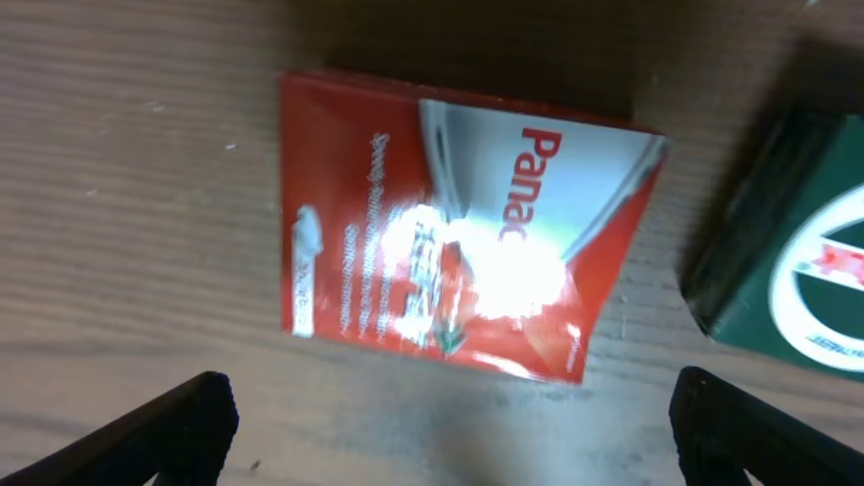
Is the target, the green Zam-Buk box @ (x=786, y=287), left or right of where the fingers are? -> Right, no doubt.
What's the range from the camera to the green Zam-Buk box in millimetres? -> Depth: 115 millimeters.
